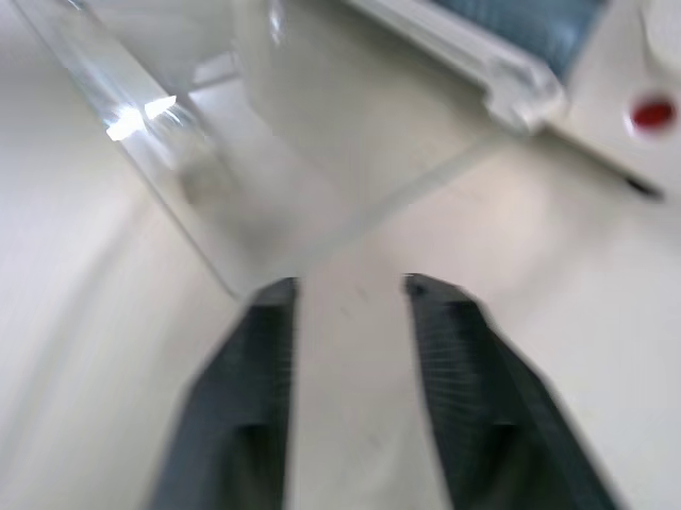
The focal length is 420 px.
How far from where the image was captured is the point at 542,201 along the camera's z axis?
0.182 m

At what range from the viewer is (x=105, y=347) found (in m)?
0.140

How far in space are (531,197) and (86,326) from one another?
184 mm

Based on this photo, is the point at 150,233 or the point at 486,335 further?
the point at 150,233

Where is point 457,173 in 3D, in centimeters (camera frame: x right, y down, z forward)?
(5.6, -3.7, 19.1)

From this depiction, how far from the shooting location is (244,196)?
180mm

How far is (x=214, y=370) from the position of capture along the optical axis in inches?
2.68

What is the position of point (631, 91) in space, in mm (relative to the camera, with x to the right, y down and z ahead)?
(104, -57, 145)

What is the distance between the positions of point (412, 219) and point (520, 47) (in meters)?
0.081

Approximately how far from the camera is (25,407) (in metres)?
0.127

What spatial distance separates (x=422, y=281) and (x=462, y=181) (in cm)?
10.9

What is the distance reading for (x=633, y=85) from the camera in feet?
0.471

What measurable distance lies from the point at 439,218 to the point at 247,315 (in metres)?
0.118

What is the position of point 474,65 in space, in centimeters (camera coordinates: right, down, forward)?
(6.0, -8.1, 17.9)

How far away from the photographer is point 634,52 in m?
0.139

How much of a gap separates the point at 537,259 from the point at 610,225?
0.040m

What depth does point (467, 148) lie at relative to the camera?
20.1 cm

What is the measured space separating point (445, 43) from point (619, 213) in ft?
0.347

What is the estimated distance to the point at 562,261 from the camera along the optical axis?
0.164 meters

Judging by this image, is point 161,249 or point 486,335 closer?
point 486,335
